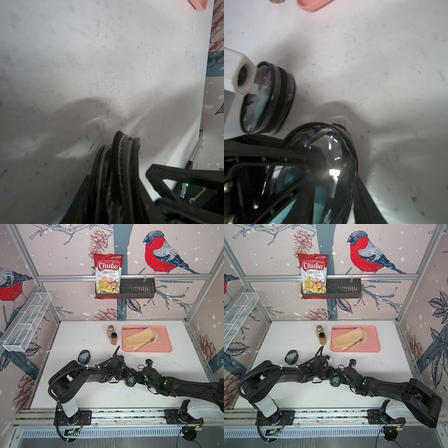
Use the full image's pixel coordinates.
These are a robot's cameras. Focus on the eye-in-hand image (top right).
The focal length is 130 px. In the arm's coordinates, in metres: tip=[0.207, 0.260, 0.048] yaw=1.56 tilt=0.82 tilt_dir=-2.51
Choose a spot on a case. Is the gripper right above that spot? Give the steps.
Case: at (335, 155)
Spot straight below the gripper: (341, 178)
Offset right in the image ~ -0.005 m
Offset up in the image ~ 0.017 m
Image right, in the arm's axes = (cos(yaw), sin(yaw)) = (cos(1.56), sin(1.56)) = (0.011, 1.000)
Image up, in the arm's axes = (-sin(yaw), cos(yaw)) = (-1.000, 0.011)
Move = offset right * image right + offset up * image up = -0.005 * (0.011, 1.000) + 0.017 * (-1.000, 0.011) = (-0.017, -0.005) m
Target = tip + move = (0.207, 0.260) + (-0.017, -0.005) = (0.190, 0.255) m
Distance to move = sqrt((-0.017)**2 + (-0.005)**2) = 0.018 m
Lined up (within 0.02 m)? 0.018 < 0.02, so yes
